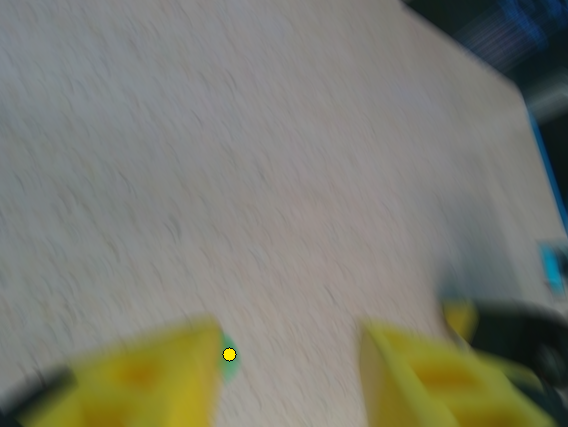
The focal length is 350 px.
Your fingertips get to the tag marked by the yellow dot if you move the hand 0.038 m to the left, 0.107 m down and 0.087 m forward.
